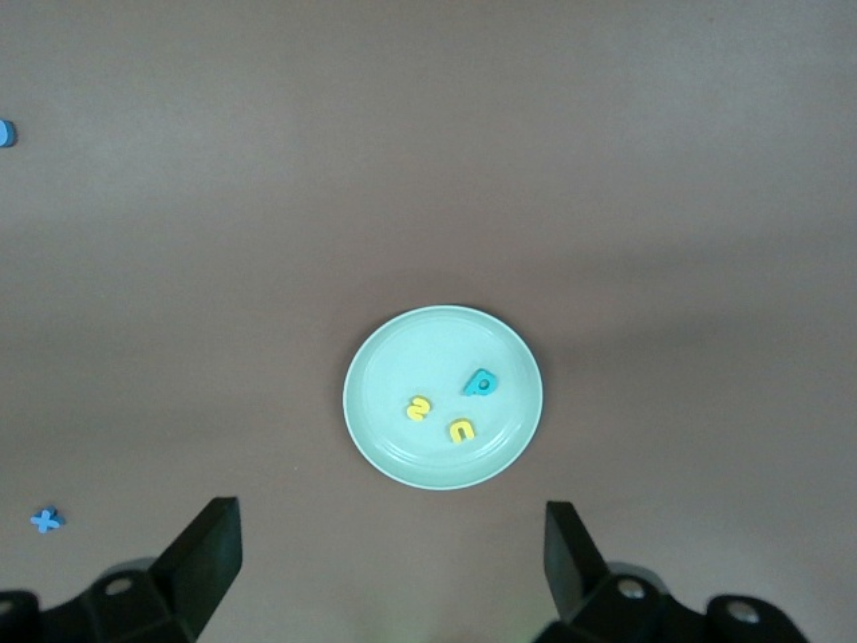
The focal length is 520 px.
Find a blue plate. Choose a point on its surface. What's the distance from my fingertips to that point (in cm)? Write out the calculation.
Where the fingertips would meet: at (397, 512), depth ≈ 16.4 cm
Blue plate: at (442, 395), depth ≈ 53.6 cm
Forward = object depth - fingertip depth = 53.6 - 16.4 = 37.2 cm
Right of the fingertips ≈ 2.2 cm
Down from the fingertips ≈ 1.5 cm
Straight-line distance = √(forward² + right² + down²) = √(37.2² + 2.2² + 1.5²) = 37.3 cm
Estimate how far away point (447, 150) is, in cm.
47.3
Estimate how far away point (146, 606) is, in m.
0.101
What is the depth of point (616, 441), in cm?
56.0
